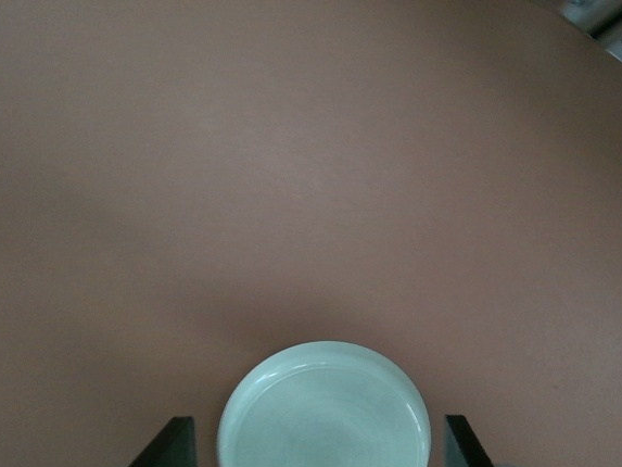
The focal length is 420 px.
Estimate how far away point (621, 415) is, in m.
0.380
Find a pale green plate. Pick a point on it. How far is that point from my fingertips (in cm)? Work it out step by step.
Where the fingertips would meet: pixel (318, 424), depth: about 16.4 cm
Pale green plate: pixel (324, 439), depth: about 34.7 cm
Ahead = object depth - fingertip depth = 34.7 - 16.4 = 18.3 cm
Right of the fingertips: about -0.7 cm
Down from the fingertips: about 8.2 cm
Distance = sqrt(ahead^2 + right^2 + down^2) = sqrt(18.3^2 + (-0.7)^2 + 8.2^2) = 20.1 cm
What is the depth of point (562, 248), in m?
0.366
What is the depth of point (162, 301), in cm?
34.4
